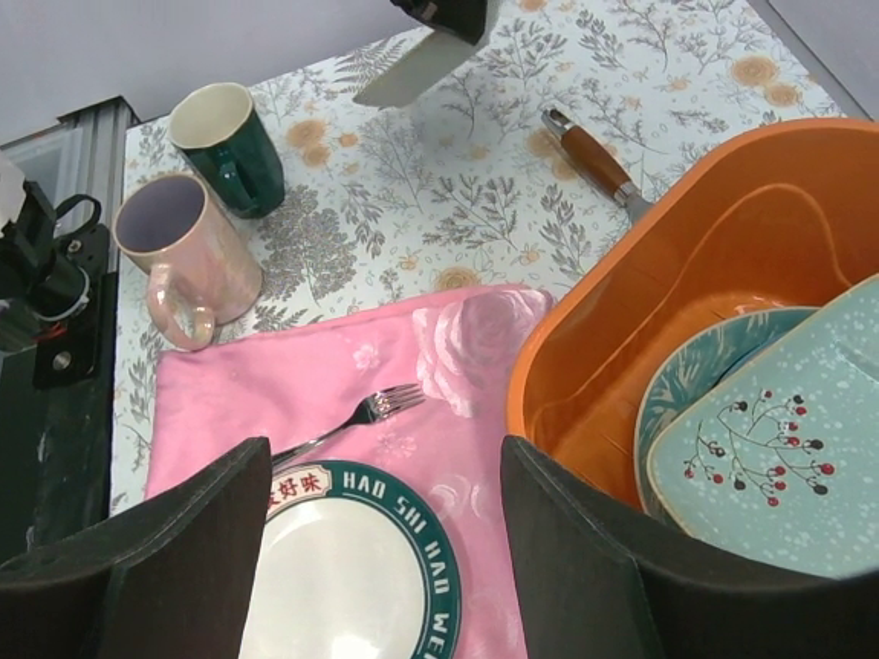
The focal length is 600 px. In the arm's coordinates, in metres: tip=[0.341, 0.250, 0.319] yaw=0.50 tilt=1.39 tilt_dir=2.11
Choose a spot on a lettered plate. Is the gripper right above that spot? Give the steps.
Lettered plate: pixel (352, 612)
Spot straight below the gripper: (480, 612)
Gap right in the image: about -0.089 m
Gap up in the image: about 0.003 m
Image right, in the arm's axes = (cos(yaw), sin(yaw)) = (cos(0.50), sin(0.50)) = (0.878, 0.479)
Image up, in the arm's axes = (-sin(yaw), cos(yaw)) = (-0.479, 0.878)
Move = gap right * image right + gap up * image up = -0.089 * (0.878, 0.479) + 0.003 * (-0.479, 0.878) = (-0.080, -0.040) m
Target = tip + move = (0.341, 0.250) + (-0.080, -0.040) = (0.261, 0.210) m
Length of the move = sqrt((-0.080)^2 + (-0.040)^2) = 0.089 m
Lined up (within 0.02 m)? 0.089 >= 0.02, so no
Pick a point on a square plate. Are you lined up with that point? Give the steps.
Square plate: pixel (795, 444)
Spot straight below the gripper: (480, 612)
Gap right in the image: about 0.177 m
Gap up in the image: about 0.065 m
Image right, in the arm's axes = (cos(yaw), sin(yaw)) = (cos(0.50), sin(0.50)) = (0.878, 0.479)
Image up, in the arm's axes = (-sin(yaw), cos(yaw)) = (-0.479, 0.878)
Move = gap right * image right + gap up * image up = 0.177 * (0.878, 0.479) + 0.065 * (-0.479, 0.878) = (0.124, 0.142) m
Target = tip + move = (0.341, 0.250) + (0.124, 0.142) = (0.465, 0.392) m
Length of the move = sqrt(0.124^2 + 0.142^2) = 0.189 m
Lined up (within 0.02 m)? 0.189 >= 0.02, so no
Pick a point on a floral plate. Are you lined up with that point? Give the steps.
Floral plate: pixel (681, 390)
Spot straight below the gripper: (480, 612)
Gap right in the image: about 0.142 m
Gap up in the image: about 0.124 m
Image right, in the arm's axes = (cos(yaw), sin(yaw)) = (cos(0.50), sin(0.50)) = (0.878, 0.479)
Image up, in the arm's axes = (-sin(yaw), cos(yaw)) = (-0.479, 0.878)
Move = gap right * image right + gap up * image up = 0.142 * (0.878, 0.479) + 0.124 * (-0.479, 0.878) = (0.065, 0.177) m
Target = tip + move = (0.341, 0.250) + (0.065, 0.177) = (0.406, 0.427) m
Length of the move = sqrt(0.065^2 + 0.177^2) = 0.189 m
Lined up (within 0.02 m)? 0.189 >= 0.02, so no
